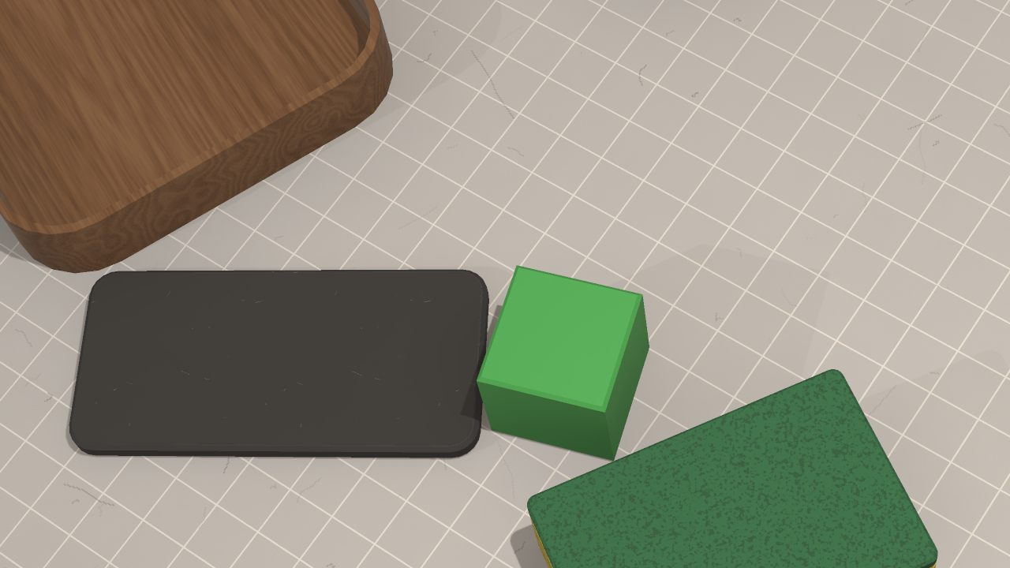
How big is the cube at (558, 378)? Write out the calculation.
True size ≈ 6.0 cm
Opposite edges: (543, 443), (583, 280)
Size in pixels = √((583 - 543)² + (443 - 280)²) = 168 px
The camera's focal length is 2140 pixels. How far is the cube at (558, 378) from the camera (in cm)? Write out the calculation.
Depth = focal length · true size / size in pixels = 2140 · 6.0 / 168 = 76.4 cm
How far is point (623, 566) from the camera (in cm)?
67.5
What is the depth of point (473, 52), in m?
0.81
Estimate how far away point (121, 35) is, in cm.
83.2
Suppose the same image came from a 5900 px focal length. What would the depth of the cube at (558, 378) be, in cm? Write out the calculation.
Depth = focal length · true size / size in pixels = 5900 · 6.0 / 168 = 210.7 cm
